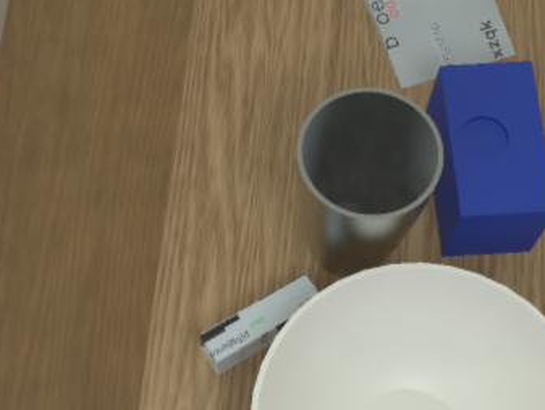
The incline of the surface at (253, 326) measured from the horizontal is 1°.
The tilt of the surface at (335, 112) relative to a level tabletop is 87°.
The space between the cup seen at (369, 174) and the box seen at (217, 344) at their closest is 0.014 metres.
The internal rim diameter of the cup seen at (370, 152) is 0.071 metres.
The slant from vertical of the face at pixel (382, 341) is 45°.
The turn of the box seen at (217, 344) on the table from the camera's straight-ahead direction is 55°.
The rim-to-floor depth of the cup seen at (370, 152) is 0.115 metres.
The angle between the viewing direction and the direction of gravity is 24°.
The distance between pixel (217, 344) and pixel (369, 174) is 0.138 metres.
